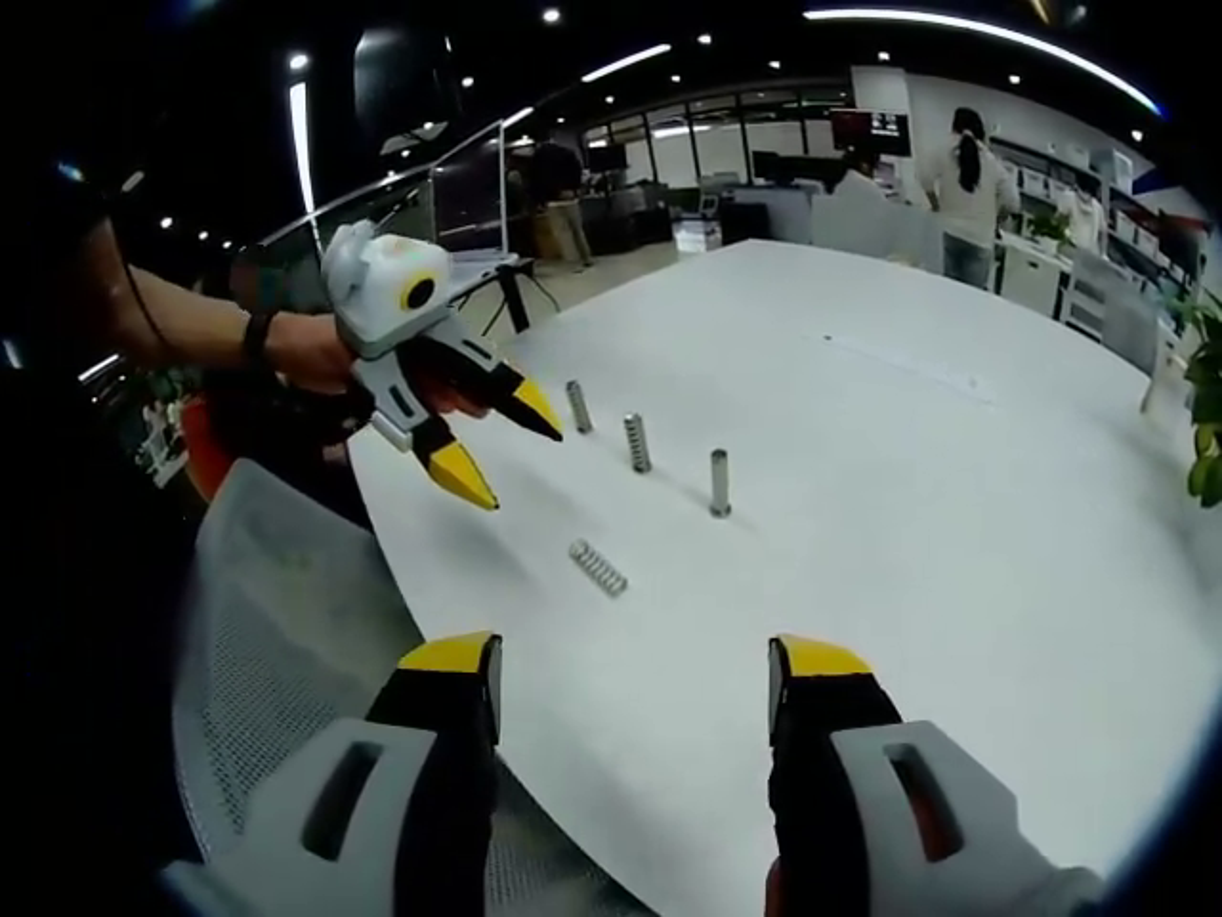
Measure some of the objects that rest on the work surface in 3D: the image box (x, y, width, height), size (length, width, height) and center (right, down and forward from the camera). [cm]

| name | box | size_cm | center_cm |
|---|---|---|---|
| metal cylinder | [710, 449, 21, 69] | [1.1, 0.8, 5.7] | [7.8, 2.1, 28.3] |

